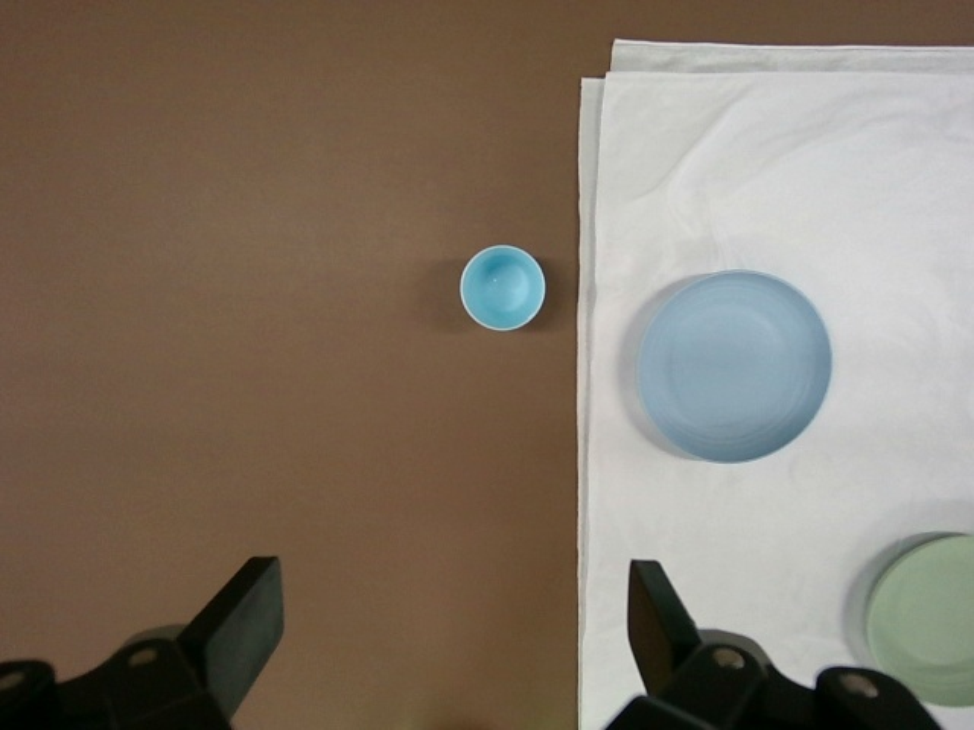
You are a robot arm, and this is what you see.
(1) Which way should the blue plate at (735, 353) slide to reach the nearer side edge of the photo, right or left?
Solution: Right.
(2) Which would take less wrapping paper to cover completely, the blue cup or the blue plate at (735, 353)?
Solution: The blue cup.
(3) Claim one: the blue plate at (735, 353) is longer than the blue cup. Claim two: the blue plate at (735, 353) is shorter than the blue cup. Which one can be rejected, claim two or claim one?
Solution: Claim two.
